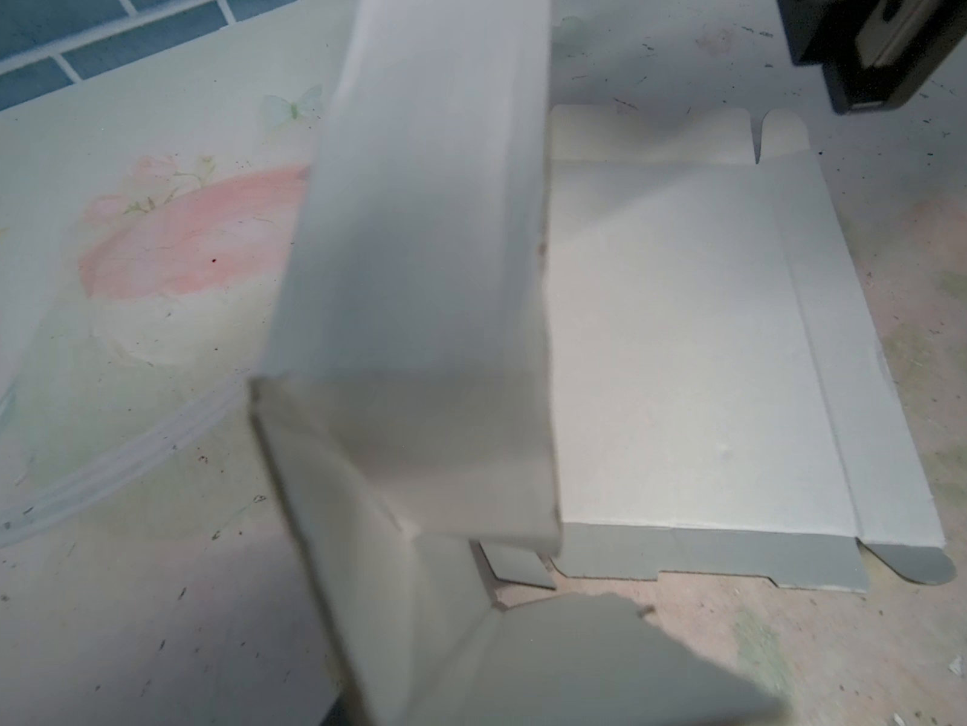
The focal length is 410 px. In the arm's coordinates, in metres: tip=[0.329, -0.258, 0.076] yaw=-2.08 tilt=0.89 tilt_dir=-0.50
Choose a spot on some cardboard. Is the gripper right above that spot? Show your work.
Cardboard: pixel (739, 462)
Spot straight below the gripper: (487, 618)
Error right in the image ≈ 0.108 m
Error up in the image ≈ 0.055 m
Image right, in the arm's axes = (cos(yaw), sin(yaw)) = (cos(-2.08), sin(-2.08)) = (-0.487, -0.873)
Image up, in the arm's axes = (-sin(yaw), cos(yaw)) = (0.873, -0.487)
Move = error right × image right + error up × image up = 0.108 × (-0.487, -0.873) + 0.055 × (0.873, -0.487) = (-0.005, -0.121) m
New position = tip + move = (0.329, -0.258) + (-0.005, -0.121) = (0.324, -0.379) m
Distance to move = √((-0.005)² + (-0.121)²) = 0.121 m
Lined up (within 0.02 m)? 0.121 ≥ 0.02, so no
